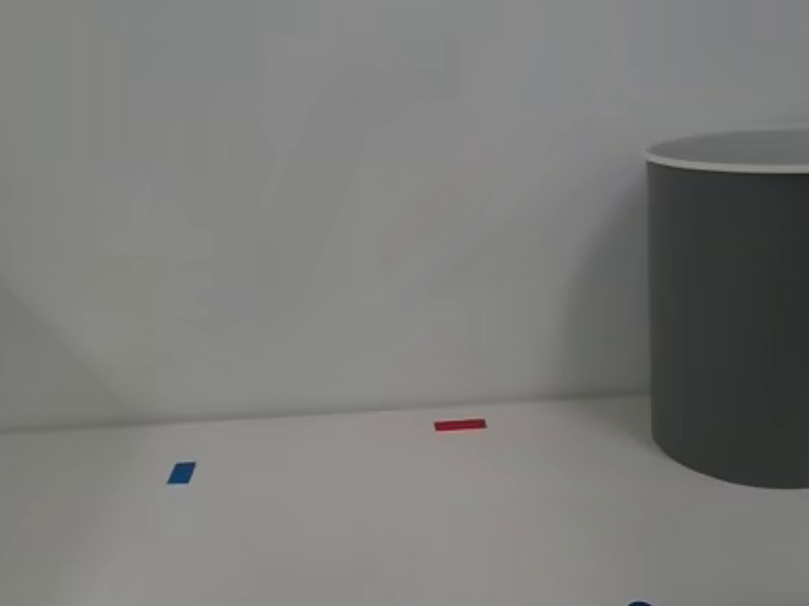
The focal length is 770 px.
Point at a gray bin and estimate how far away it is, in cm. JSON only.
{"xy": [739, 316], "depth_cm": 51.0}
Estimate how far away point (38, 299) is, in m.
0.700
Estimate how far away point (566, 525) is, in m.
0.537
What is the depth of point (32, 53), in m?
0.608
